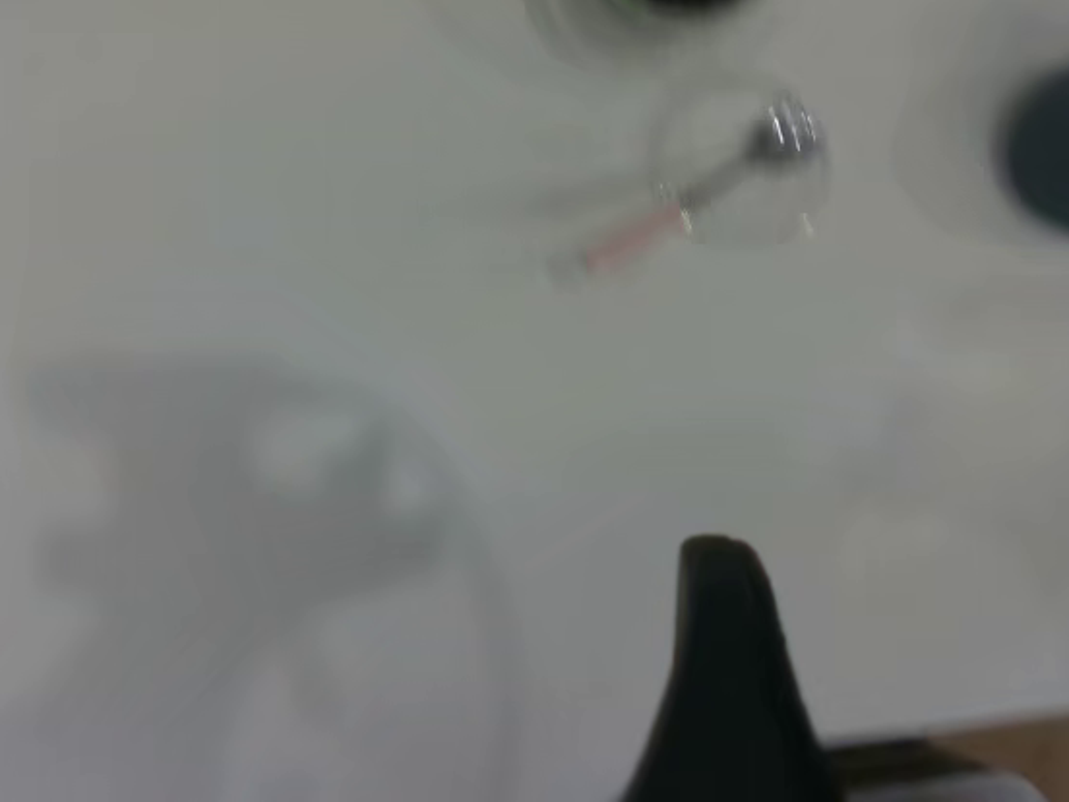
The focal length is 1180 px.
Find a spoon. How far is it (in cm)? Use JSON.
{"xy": [785, 138], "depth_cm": 57.6}
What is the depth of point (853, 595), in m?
0.572
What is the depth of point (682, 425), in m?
0.561
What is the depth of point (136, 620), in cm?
50.9
